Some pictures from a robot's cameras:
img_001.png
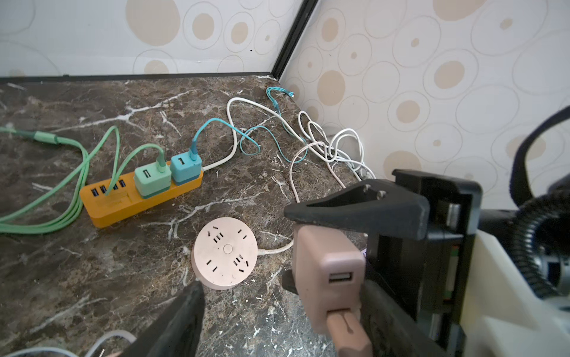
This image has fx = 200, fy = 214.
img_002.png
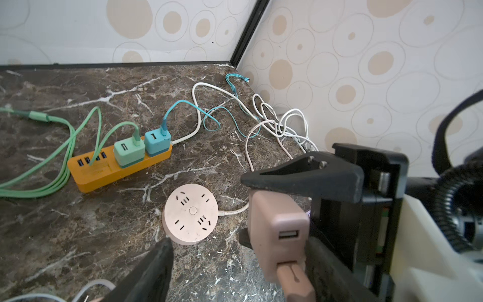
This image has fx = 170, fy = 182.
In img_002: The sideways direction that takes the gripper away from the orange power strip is right.
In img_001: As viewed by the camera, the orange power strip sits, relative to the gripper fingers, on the left.
